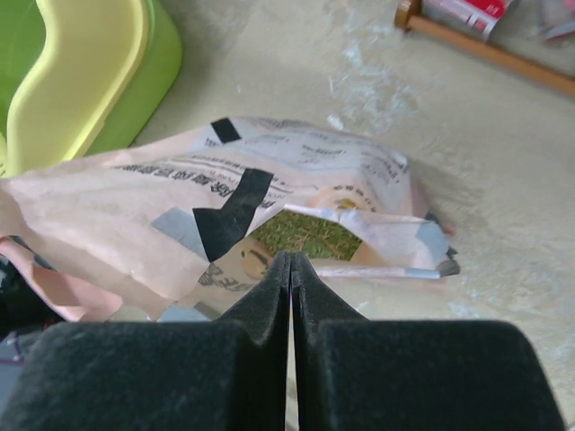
Q1. Is the spot at pixel (380,25) farther from the camera than the spot at pixel (318,308), or is it the other way around?
A1. The spot at pixel (380,25)

Q2. Pick the farther one: the spot at pixel (557,294) or the spot at pixel (370,89).
A2. The spot at pixel (370,89)

Q3. how far the spot at pixel (398,65) from the spot at pixel (318,308)
(Unit: centimetres)
A3. 33.0 centimetres

Q4. Depth to the spot at pixel (64,41), please. (Unit: centimetres)
A4. 32.3 centimetres

Q5. How far is the spot at pixel (380,25) located from the spot at pixel (64,41)? (Unit: centimetres)
A5. 30.4 centimetres

Q6. So how far away from us is the spot at pixel (398,65) in this picture? (Unit: centimetres)
A6. 34.8 centimetres

Q7. What's the distance from my viewpoint to the spot at pixel (359,105)? (Unit: centimetres)
A7. 36.5 centimetres

